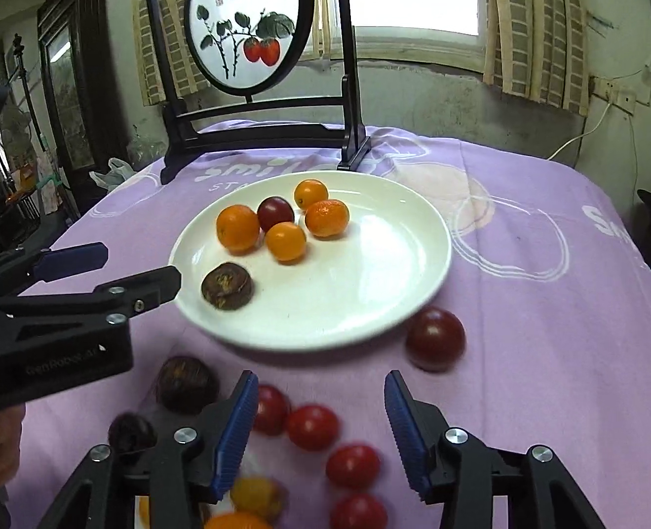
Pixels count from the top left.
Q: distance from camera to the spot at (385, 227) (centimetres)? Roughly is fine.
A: Approximately 31 centimetres
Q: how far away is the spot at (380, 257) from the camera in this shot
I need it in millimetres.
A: Approximately 274 millimetres
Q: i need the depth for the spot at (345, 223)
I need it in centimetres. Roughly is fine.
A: Approximately 29 centimetres
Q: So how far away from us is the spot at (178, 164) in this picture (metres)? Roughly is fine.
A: Approximately 0.52 metres
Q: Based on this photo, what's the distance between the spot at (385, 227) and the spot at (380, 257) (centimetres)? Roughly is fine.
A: Approximately 4 centimetres
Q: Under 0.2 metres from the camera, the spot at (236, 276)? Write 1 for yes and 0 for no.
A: 0
